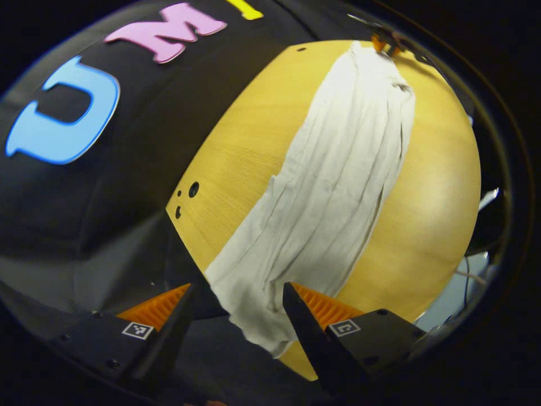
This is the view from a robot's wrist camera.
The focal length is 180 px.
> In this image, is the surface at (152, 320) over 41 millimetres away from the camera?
Yes.
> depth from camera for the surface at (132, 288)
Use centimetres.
34.3
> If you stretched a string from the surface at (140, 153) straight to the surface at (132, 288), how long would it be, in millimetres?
434
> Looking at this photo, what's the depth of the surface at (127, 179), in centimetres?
36.2
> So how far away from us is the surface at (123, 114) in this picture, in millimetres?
252
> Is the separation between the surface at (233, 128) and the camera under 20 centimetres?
No.
